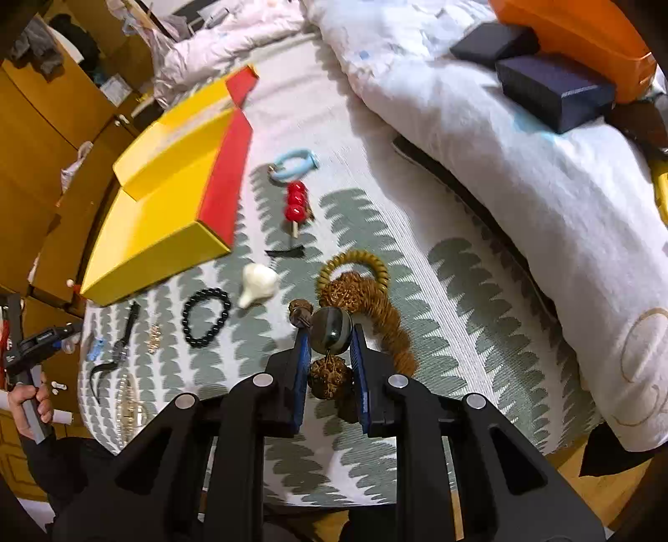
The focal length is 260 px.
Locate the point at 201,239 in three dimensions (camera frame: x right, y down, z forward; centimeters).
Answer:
(-12.6, -2.8, 23.1)

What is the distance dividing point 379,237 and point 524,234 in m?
0.12

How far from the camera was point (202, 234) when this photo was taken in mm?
225

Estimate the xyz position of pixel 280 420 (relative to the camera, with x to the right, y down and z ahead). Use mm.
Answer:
(-14, 43, 63)

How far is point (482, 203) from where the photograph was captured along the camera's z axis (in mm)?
173

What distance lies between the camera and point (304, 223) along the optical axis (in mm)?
249

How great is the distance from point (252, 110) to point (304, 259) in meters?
0.35

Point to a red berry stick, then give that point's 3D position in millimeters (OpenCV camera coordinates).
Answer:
(295, 202), at (-33, -63, 242)

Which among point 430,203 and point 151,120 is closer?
point 430,203

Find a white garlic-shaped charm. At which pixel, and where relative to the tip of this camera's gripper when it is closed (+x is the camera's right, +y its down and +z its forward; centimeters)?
(259, 284), offset (-5.9, -2.3, 7.8)

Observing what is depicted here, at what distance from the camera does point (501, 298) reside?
0.18 meters

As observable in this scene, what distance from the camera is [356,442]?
0.533 feet

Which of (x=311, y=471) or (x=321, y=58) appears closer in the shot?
(x=311, y=471)

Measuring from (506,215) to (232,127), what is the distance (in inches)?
13.49

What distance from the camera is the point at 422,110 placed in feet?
0.62

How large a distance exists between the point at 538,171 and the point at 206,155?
474 mm

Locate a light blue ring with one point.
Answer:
(294,163)

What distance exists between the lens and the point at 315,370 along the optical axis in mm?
113

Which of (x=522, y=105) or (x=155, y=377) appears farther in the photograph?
(x=155, y=377)

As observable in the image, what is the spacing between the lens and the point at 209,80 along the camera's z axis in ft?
2.15

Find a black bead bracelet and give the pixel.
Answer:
[207, 317]

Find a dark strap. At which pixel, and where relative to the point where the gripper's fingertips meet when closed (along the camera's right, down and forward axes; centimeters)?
(127, 334), offset (-30.5, 6.4, 16.1)

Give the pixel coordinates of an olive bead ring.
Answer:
(355, 263)
